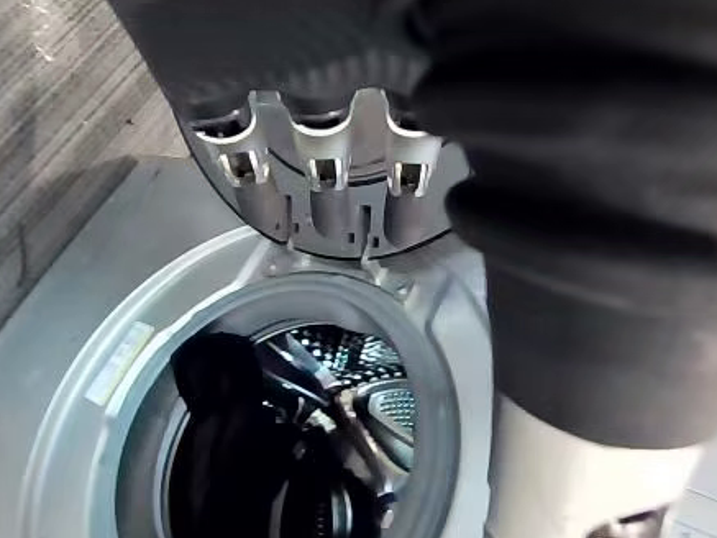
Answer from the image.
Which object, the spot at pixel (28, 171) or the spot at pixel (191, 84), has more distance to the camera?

The spot at pixel (28, 171)

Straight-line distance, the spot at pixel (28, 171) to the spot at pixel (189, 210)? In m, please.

Approximately 0.22 m

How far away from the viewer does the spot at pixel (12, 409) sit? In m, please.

Approximately 0.50 m

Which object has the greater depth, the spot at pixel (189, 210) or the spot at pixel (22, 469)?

The spot at pixel (189, 210)

